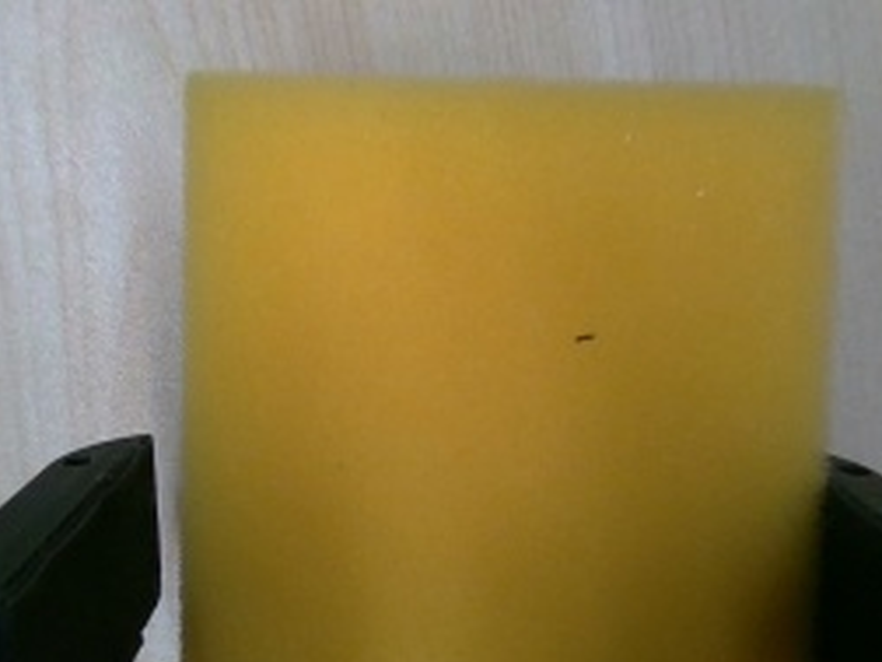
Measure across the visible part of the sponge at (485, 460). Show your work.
Real size ~ 6.4 cm
Opposite edges: (187, 458), (821, 464)
Size in pixels = sqrt((821 - 187)**2 + (464 - 458)**2) = 634 px
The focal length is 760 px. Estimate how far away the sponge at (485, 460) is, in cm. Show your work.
Distance = focal length * real size / size in pixels = 760 * 6.4 / 634 = 7.7 cm
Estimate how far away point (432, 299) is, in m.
0.081
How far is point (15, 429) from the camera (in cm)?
11.6
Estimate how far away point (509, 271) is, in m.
0.080
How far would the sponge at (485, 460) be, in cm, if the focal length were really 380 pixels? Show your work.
Distance = focal length * real size / size in pixels = 380 * 6.4 / 634 = 3.8 cm
